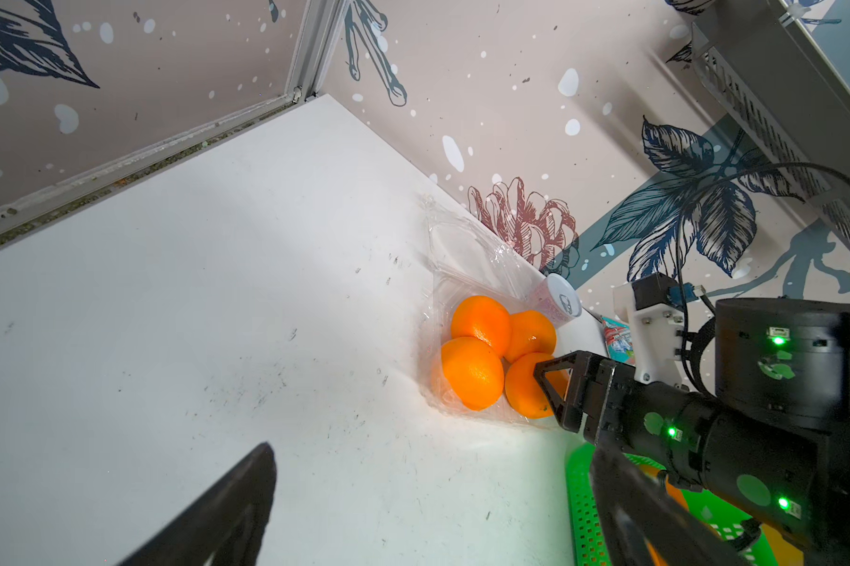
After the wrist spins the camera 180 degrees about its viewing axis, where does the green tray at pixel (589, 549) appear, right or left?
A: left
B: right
A

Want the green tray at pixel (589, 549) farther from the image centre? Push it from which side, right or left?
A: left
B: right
A

